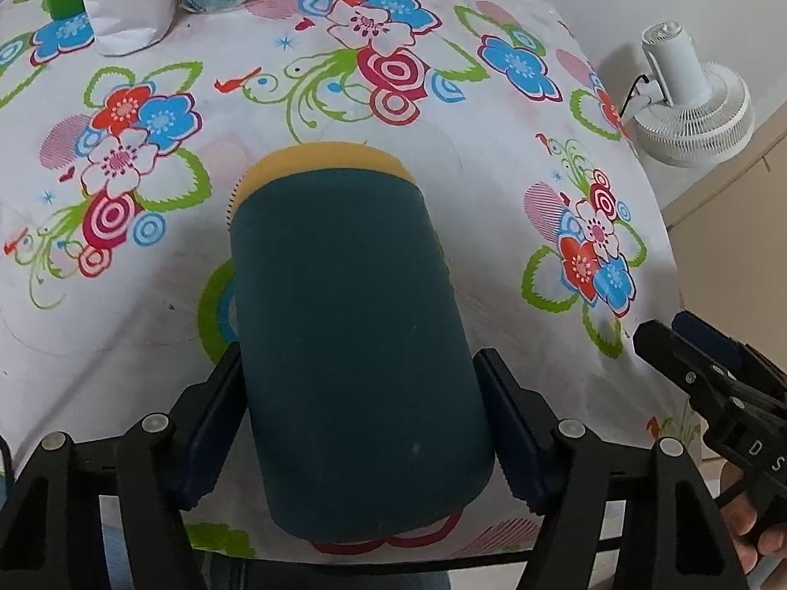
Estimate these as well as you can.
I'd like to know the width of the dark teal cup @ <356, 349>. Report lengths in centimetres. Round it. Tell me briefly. Width-wise, the dark teal cup @ <356, 349> comes in at 6 cm.
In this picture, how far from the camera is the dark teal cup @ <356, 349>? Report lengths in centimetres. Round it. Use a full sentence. The dark teal cup @ <356, 349> is at a depth of 8 cm.
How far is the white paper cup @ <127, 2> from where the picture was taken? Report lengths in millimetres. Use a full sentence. In camera coordinates, the white paper cup @ <127, 2> has a depth of 154 mm.
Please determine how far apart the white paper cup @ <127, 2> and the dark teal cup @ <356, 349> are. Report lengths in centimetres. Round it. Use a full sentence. In the real scene, the white paper cup @ <127, 2> and the dark teal cup @ <356, 349> are separated by 23 cm, point to point.
